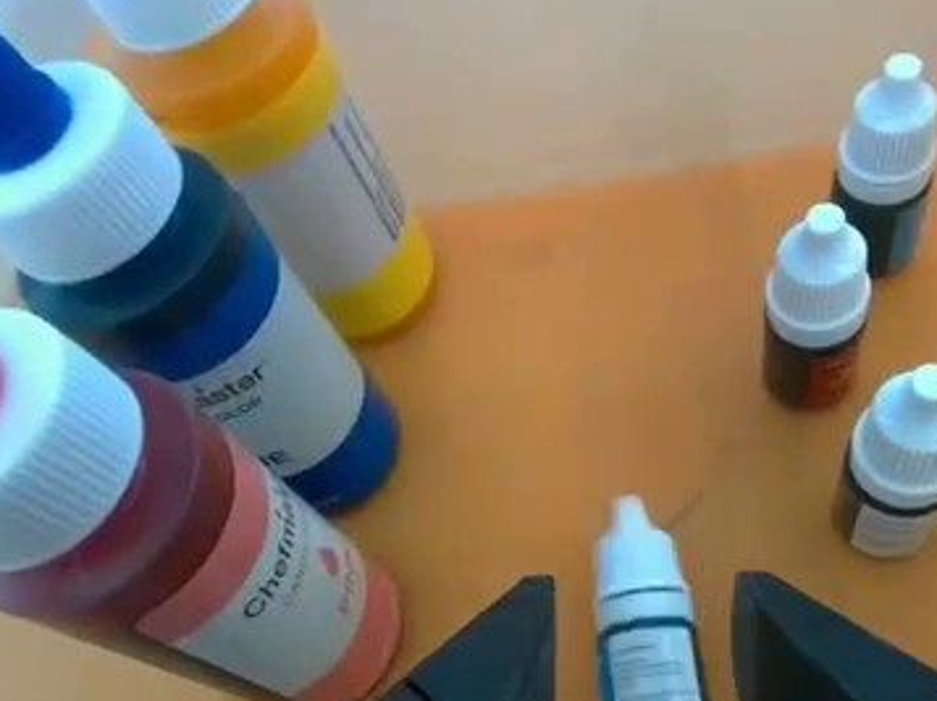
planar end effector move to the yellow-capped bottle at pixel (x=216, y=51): left by 6.3 centimeters, then up by 7.2 centimeters
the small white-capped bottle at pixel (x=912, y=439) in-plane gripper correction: right by 4.6 centimeters, then up by 1.5 centimeters
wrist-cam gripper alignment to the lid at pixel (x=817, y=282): right by 3.7 centimeters, then up by 3.5 centimeters
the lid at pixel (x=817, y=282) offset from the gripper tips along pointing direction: 5.1 centimeters
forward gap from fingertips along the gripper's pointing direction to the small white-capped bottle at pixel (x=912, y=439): 2.6 centimeters
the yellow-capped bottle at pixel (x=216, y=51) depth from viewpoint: 13.6 centimeters
